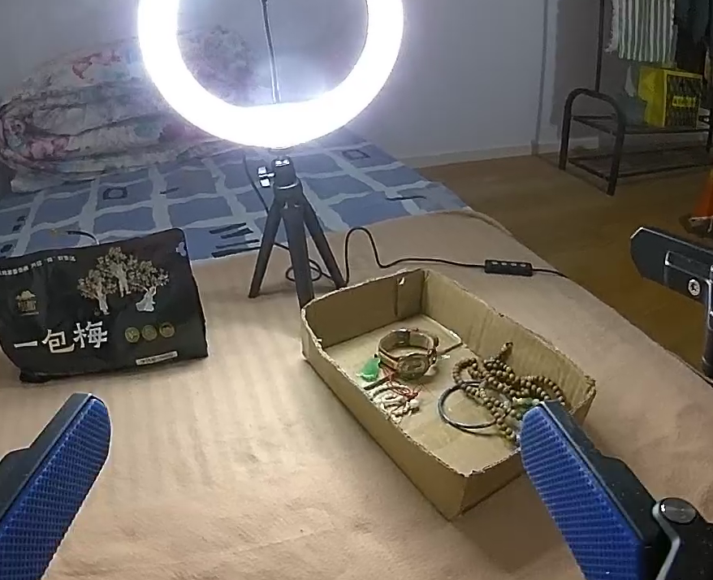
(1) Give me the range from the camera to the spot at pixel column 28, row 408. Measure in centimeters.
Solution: 44.4cm
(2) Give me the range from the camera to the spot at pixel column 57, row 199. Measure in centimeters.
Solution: 100.9cm
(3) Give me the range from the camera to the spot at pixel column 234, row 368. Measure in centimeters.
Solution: 52.1cm
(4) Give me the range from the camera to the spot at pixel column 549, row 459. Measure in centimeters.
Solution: 9.8cm
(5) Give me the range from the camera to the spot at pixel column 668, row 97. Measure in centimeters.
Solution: 183.1cm
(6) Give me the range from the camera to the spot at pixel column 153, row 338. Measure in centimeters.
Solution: 50.3cm
